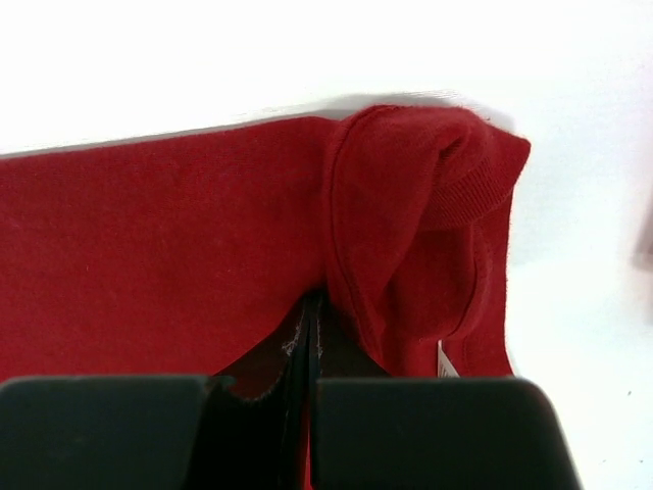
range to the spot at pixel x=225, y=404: 4 cm
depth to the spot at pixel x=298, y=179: 12 cm
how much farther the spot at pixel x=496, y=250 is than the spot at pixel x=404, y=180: 3 cm
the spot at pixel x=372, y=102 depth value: 12 cm
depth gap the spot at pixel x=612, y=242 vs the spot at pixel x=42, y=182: 2 cm
